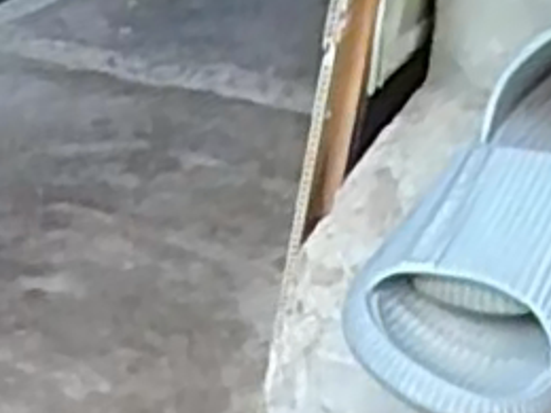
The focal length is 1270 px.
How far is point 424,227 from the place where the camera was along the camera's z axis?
0.627 m

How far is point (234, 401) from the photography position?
3.661 ft

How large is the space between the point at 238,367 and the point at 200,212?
275mm

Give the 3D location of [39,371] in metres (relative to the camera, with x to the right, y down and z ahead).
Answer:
(-0.218, 0.153, 1.155)

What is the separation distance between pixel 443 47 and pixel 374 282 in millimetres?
251

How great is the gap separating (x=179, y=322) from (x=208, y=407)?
0.138m

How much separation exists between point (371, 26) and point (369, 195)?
115 mm

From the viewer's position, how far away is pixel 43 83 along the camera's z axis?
1634 mm

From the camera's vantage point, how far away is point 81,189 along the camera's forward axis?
4.680 feet

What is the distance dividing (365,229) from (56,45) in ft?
3.740

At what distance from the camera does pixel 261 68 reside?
1652mm

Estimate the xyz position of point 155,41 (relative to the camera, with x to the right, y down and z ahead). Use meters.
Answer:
(-0.160, -0.220, 1.696)

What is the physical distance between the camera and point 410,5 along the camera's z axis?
0.802 metres

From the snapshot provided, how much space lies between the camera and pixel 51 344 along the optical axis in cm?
118.7

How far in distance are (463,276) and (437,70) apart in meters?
0.274

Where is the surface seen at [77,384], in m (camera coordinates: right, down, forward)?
(-0.180, 0.163, 1.142)

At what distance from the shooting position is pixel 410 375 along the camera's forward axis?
1.850 ft

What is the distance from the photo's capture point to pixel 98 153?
4.893 ft
